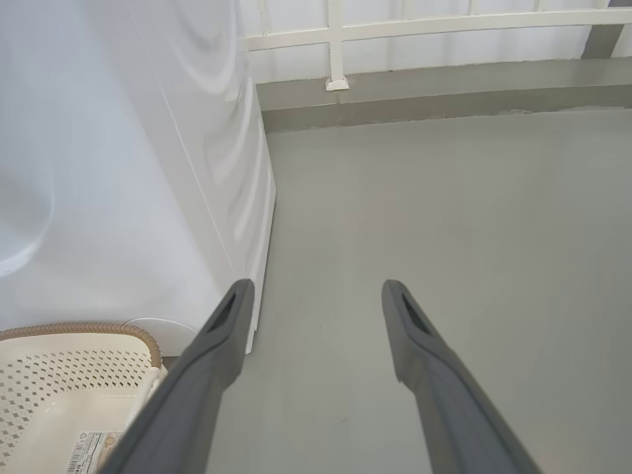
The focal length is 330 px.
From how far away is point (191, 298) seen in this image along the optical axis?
0.357 meters

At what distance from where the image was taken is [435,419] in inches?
2.59

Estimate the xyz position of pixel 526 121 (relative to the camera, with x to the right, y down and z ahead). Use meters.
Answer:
(0.572, -0.315, 0.886)

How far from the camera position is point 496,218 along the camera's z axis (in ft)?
2.090

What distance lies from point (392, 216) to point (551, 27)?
0.938 metres

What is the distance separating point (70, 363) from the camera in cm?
41.7

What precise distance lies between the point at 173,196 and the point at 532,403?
0.474 metres

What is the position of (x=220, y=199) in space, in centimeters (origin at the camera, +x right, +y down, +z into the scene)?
(-10.7, -4.1, 35.8)

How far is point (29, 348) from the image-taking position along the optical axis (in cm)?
39.5

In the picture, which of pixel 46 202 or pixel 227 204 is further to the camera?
pixel 227 204

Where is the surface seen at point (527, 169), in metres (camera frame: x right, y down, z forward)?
(0.478, -0.153, 0.739)

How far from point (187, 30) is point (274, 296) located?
396mm

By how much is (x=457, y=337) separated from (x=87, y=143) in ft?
1.610

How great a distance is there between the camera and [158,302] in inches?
14.30

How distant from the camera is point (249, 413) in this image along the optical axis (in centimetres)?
42.2

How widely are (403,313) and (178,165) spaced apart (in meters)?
0.235

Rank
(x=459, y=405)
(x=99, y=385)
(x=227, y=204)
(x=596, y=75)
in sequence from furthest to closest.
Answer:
(x=596, y=75)
(x=99, y=385)
(x=227, y=204)
(x=459, y=405)

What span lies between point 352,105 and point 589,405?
2.751ft

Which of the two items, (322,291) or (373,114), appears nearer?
(322,291)

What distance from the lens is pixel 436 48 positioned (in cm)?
104.5

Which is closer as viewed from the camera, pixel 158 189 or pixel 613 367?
pixel 158 189

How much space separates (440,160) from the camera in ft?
2.619

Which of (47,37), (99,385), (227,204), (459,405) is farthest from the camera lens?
(99,385)
